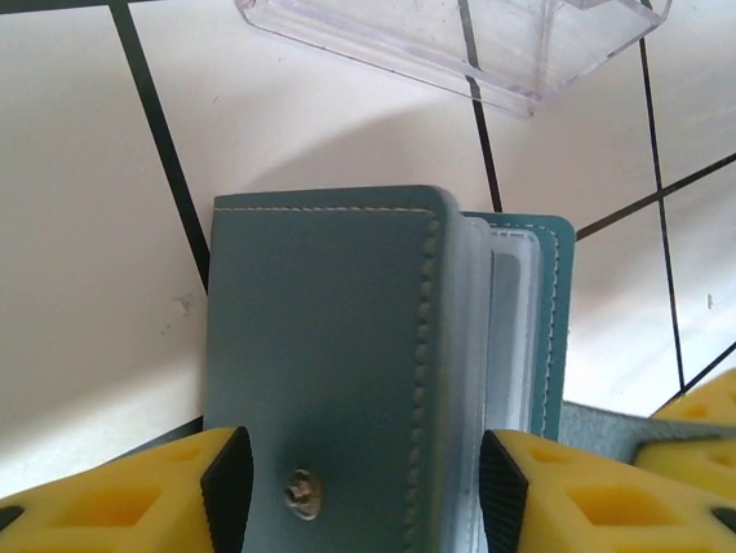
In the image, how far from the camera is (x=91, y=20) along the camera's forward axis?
0.106 meters

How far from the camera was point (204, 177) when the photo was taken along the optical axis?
122 mm

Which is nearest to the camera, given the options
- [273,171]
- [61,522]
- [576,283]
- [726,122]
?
[61,522]

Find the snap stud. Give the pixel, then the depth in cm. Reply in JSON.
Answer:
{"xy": [302, 491], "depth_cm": 9.5}

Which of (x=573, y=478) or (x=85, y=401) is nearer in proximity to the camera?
(x=573, y=478)

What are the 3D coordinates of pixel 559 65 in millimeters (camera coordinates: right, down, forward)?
(71, -78, 187)

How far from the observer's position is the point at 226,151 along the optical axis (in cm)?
12.5

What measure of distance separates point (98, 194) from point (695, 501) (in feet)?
0.393

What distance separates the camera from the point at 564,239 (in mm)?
112

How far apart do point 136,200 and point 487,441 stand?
0.296ft

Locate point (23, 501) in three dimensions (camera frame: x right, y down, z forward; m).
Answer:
(-0.044, 0.029, 0.065)

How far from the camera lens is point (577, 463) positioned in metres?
0.076

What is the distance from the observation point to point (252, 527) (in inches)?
4.19

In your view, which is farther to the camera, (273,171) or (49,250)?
(273,171)

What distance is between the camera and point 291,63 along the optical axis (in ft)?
0.431

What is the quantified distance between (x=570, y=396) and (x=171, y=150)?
174mm

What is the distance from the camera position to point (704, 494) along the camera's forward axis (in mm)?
66
